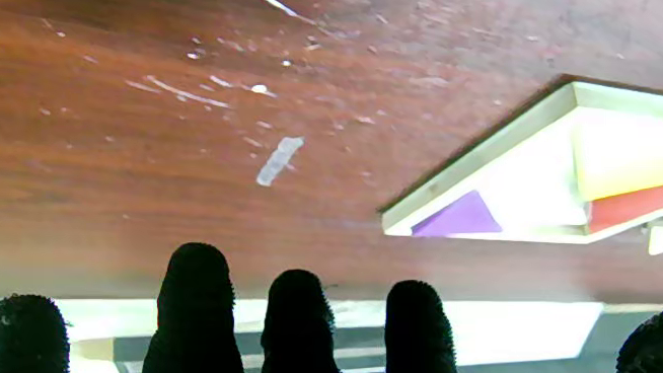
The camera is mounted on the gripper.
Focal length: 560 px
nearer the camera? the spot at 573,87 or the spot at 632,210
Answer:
spot at 573,87
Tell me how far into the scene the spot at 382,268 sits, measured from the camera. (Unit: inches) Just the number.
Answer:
19.5
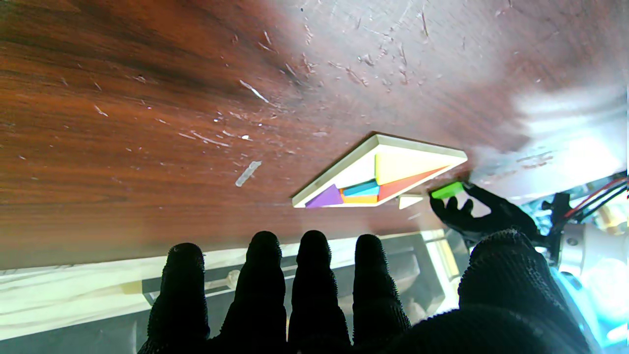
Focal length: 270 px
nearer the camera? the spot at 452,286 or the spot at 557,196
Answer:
spot at 557,196
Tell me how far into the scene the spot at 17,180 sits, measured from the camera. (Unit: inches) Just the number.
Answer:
7.7
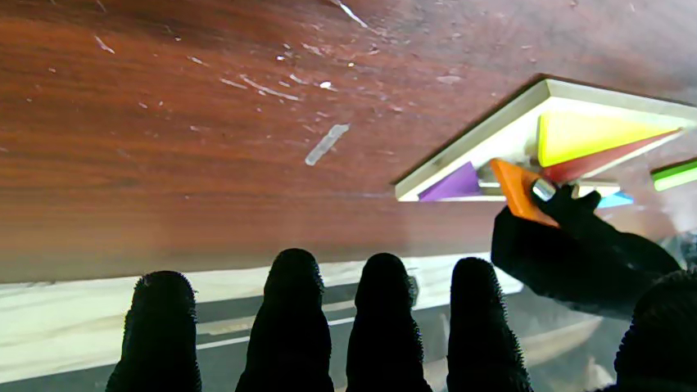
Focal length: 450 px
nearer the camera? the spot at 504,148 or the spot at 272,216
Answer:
spot at 504,148
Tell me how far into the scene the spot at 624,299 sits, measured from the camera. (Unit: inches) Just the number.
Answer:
11.7
